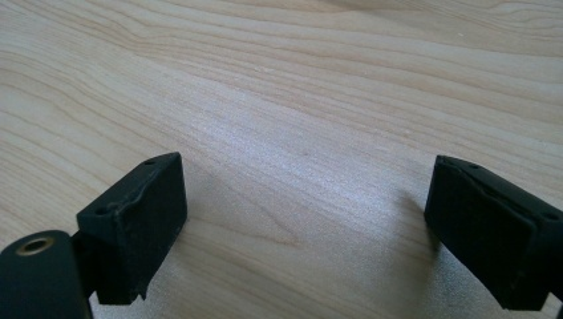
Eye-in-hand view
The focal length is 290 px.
(1) depth check: the spot at pixel (449, 89) beyond the spot at pixel (343, 277)?
Solution: Yes
(2) In three-dimensional space, how far apart are the spot at pixel (373, 64) and the spot at pixel (343, 277)? Reply in plain English.
Solution: Measured in 3D, the distance from the spot at pixel (373, 64) to the spot at pixel (343, 277) is 93 millimetres.
(3) dist the spot at pixel (255, 79) to the spot at pixel (296, 60)? Reply in plain English.
Solution: A string stretched from the spot at pixel (255, 79) to the spot at pixel (296, 60) would measure 22 millimetres.
(4) Which has more distance from the camera: the spot at pixel (296, 60) or the spot at pixel (190, 250)? Reply in plain English.
Solution: Depth comparison of the spot at pixel (190, 250) and the spot at pixel (296, 60): the farther is the spot at pixel (296, 60).
(5) What's the distance from my viewpoint to the spot at pixel (373, 64)? Reply in plain English.
Solution: The spot at pixel (373, 64) lies at roughly 132 millimetres from the camera.
